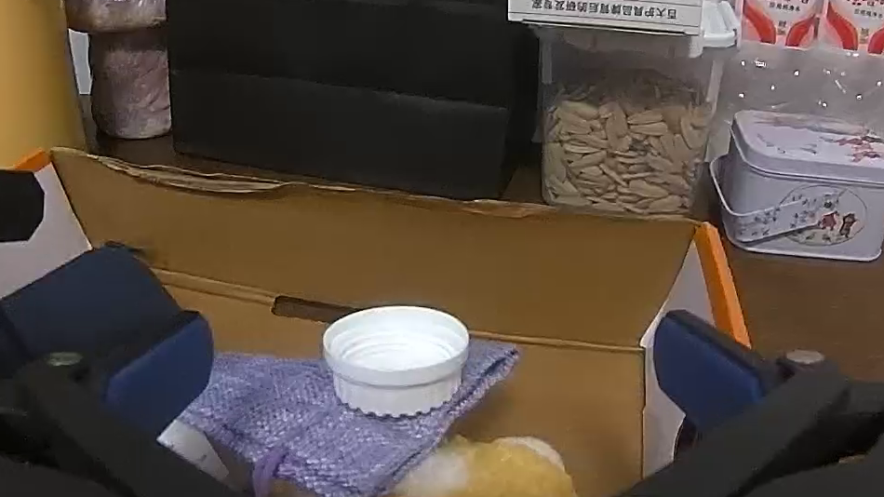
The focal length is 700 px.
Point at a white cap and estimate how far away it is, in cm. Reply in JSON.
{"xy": [396, 358], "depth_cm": 18.4}
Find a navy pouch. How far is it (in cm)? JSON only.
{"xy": [75, 307], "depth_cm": 24.3}
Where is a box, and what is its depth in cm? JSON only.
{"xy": [438, 270], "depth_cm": 30.0}
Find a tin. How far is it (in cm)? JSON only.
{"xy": [810, 195], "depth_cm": 35.5}
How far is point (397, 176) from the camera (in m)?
0.452
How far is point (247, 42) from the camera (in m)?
0.461
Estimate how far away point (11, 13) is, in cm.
36.7
